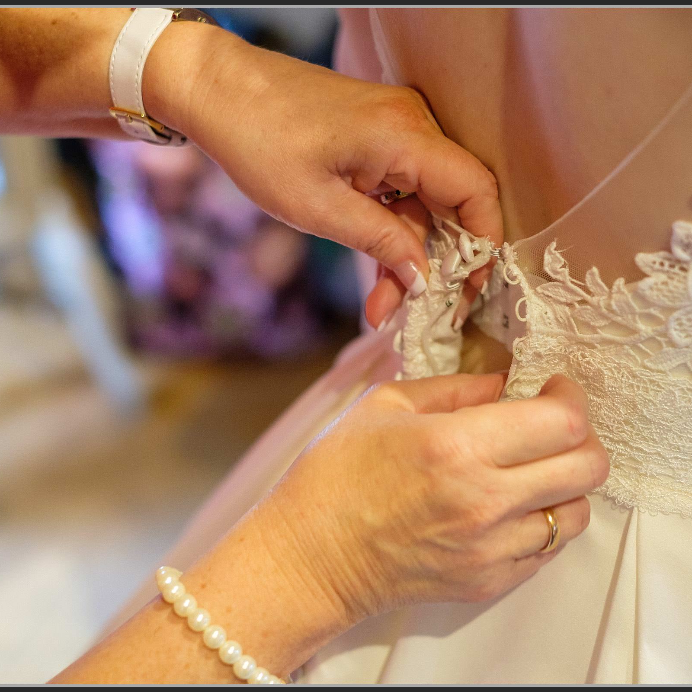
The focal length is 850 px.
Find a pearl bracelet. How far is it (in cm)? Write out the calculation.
Pixel: (210, 629)
Opposite edges: (155, 572), (263, 684)
Size in the image = √((263 - 155)² + (684 - 572)²) = 156 px
Real size ≈ 5.8 cm
Depth = focal length · real size / size in the image = 850 · 5.8 / 156 = 31.6 cm
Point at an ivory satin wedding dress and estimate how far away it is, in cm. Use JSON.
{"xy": [675, 424], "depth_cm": 31.0}
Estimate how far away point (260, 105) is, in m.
0.352
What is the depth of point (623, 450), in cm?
32.5
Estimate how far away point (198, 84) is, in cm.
36.7
